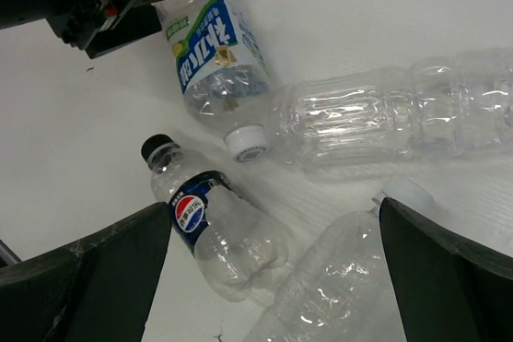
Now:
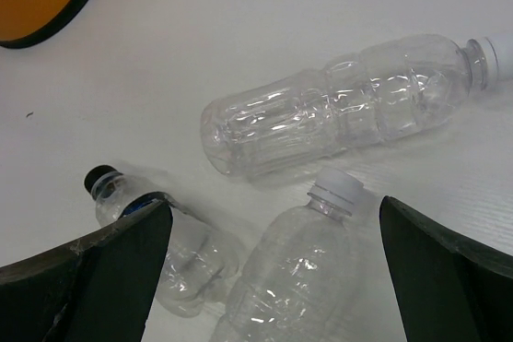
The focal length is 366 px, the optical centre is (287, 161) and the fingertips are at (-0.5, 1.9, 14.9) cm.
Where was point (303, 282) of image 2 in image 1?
[351, 285]
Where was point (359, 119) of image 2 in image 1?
[442, 130]
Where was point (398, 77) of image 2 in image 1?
[496, 93]
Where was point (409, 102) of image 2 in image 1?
[500, 119]
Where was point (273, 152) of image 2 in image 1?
[341, 150]
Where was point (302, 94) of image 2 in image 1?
[385, 96]
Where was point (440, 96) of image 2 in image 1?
out of view
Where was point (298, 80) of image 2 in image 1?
[382, 79]
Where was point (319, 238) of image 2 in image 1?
[374, 243]
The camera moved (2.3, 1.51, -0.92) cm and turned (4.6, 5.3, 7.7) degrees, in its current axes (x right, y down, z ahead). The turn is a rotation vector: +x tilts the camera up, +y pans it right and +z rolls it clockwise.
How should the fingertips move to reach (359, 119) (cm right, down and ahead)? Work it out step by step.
Same point in image 1: (442, 130)
Lens distortion: small
Corrected for the turn = (442, 130) rotated by (-4.6, -5.3, -7.7) degrees = (399, 142)
Parallax in x = 399 - 359 = 40 px
Pixels from centre = 399 - 287 = 112 px
Depth = (focal length × move right - pixels from centre × move ahead) / parallax = (366 × 2.3 - 112 × (-0.92)) / 40 = (841.8 - (-103.04)) / 40 = 944.84 / 40 = 23.6 cm
Right of the camera = (x - centre x) × depth / focal length = (359 - 287) × 23.6 / 366 = 4.6 cm
Down from the camera = (y - centre y) × depth / focal length = (119 - 161) × 23.6 / 366 = -2.7 cm
From the fingertips = (right, down, depth) - fingertips = (4.6, -2.7, 23.6) - (-0.5, 1.9, 14.9) = (5.1, -4.6, 8.7) cm
Between the fingers? no
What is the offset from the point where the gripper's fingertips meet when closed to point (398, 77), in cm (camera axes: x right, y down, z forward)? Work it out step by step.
Same point in image 1: (496, 93)
Lens distortion: small
Corrected for the turn = (496, 93) rotated by (-4.6, -5.3, -7.7) degrees = (443, 102)
Parallax in x = 443 - 398 = 45 px
Pixels from centre = 443 - 287 = 156 px
Depth = (focal length × move right - pixels from centre × move ahead) / parallax = (366 × 2.3 - 156 × (-0.92)) / 45 = (841.8 - (-143.52)) / 45 = 985.32 / 45 = 21.9 cm
Right of the camera = (x - centre x) × depth / focal length = (398 - 287) × 21.9 / 366 = 6.6 cm
Down from the camera = (y - centre y) × depth / focal length = (77 - 161) × 21.9 / 366 = -5.0 cm
From the fingertips = (right, down, depth) - fingertips = (6.6, -5.0, 21.9) - (-0.5, 1.9, 14.9) = (7.1, -6.9, 7.0) cm
Between the fingers? no
